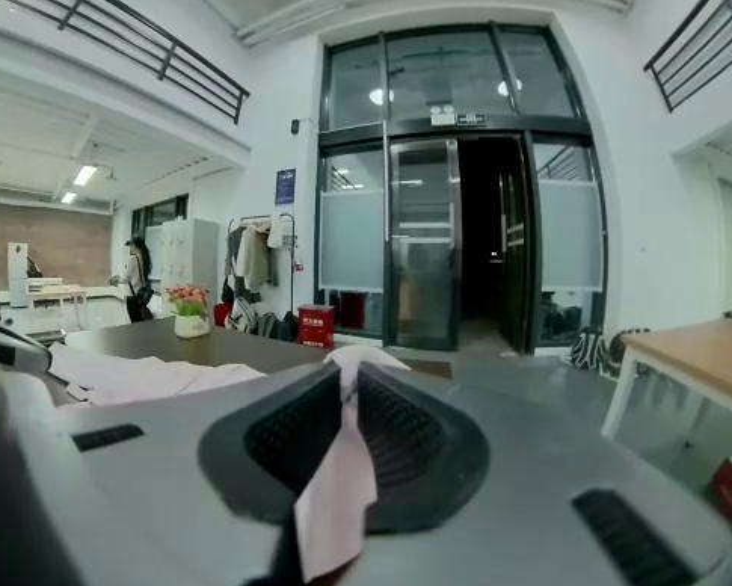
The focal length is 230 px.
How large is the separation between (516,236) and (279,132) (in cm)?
327.4

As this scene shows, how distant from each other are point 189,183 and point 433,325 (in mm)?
4510

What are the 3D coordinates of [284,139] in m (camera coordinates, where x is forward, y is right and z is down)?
(2.411, -1.049, -1.962)

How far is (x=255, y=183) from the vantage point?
261.0 cm

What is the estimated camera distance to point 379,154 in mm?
2463

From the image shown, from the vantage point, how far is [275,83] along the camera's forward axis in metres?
2.320

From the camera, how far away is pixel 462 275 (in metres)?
2.491

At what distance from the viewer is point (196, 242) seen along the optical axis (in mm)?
2586

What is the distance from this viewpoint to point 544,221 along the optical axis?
208.9cm

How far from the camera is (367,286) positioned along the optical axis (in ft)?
9.013

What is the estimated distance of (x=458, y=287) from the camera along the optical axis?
2413 millimetres

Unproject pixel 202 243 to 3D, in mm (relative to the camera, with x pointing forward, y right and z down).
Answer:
(2689, -2287, -627)

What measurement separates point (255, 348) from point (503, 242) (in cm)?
300.6

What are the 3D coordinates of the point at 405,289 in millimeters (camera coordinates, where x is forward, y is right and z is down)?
(2601, 449, -39)

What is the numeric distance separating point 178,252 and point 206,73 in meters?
2.563

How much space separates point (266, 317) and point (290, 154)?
2.002 m

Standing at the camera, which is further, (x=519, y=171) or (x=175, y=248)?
(x=175, y=248)

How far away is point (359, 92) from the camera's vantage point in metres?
2.423

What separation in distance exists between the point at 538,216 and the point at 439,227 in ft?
3.554

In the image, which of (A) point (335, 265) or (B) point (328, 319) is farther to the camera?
(A) point (335, 265)

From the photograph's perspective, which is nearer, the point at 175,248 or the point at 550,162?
the point at 550,162
